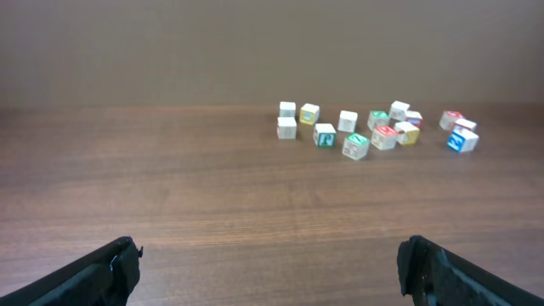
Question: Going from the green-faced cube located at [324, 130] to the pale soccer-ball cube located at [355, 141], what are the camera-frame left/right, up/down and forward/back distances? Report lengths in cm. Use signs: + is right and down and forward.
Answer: 4.4, 2.0, -3.1

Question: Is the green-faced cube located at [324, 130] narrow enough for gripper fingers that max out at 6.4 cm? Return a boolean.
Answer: True

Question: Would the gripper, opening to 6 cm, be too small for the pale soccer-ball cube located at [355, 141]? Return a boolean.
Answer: False

